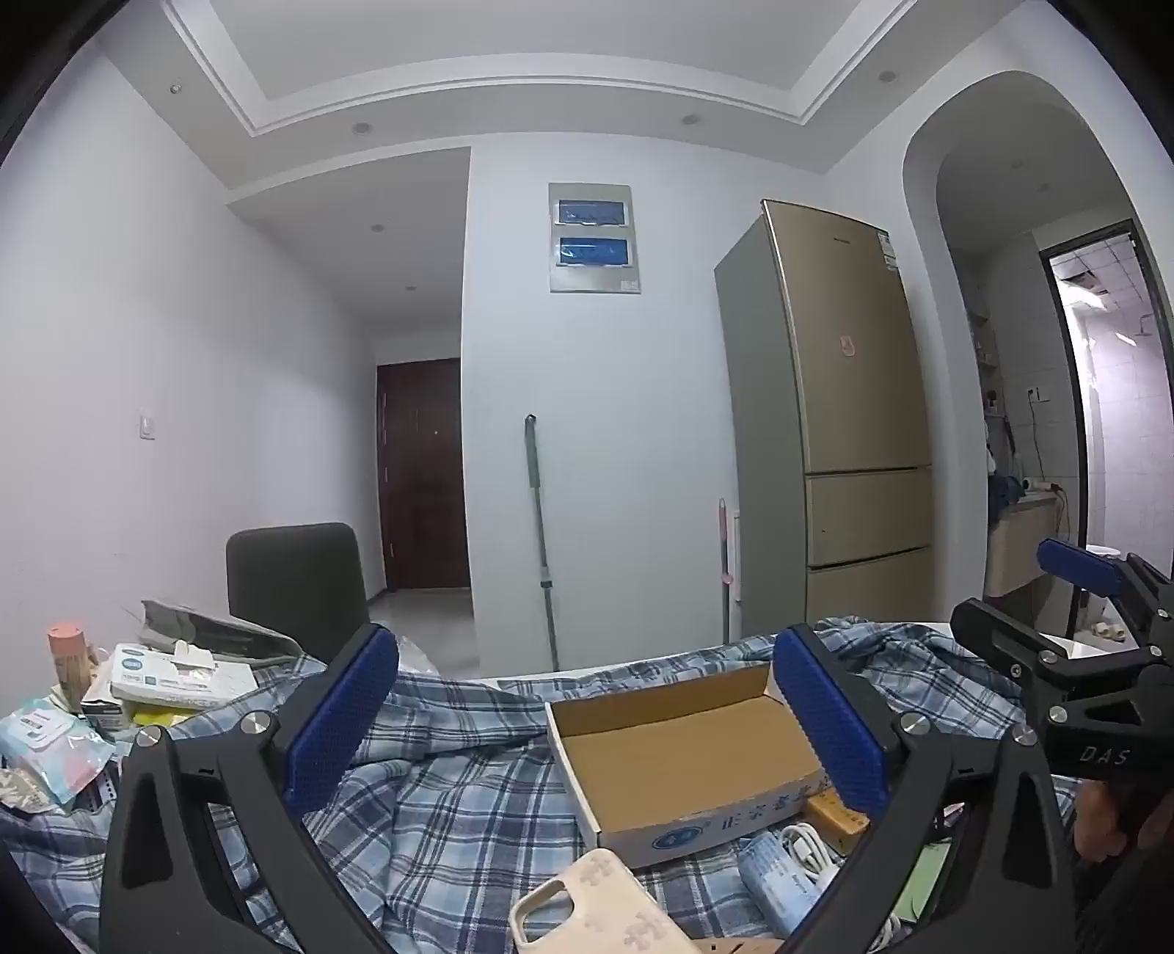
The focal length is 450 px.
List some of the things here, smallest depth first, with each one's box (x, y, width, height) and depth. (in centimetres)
1. open cardboard box: [546, 665, 281, 203], 30.5 cm
2. gray chair: [226, 523, 144, 140], 89.1 cm
3. gold refrigerator: [715, 200, 219, 435], 109.0 cm

